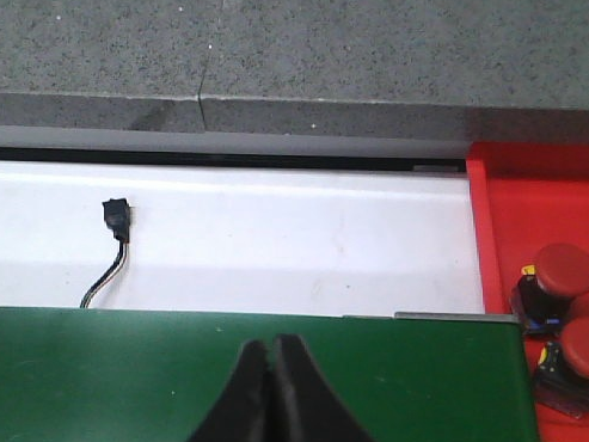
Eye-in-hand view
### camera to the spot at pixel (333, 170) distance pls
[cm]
53.0 centimetres

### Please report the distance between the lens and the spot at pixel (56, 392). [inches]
13.9 inches

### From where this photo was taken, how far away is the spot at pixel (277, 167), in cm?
53.5 centimetres

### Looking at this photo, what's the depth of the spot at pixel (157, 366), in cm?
36.0 centimetres

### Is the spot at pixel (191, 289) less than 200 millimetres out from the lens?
no

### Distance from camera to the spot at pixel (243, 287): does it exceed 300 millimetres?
yes

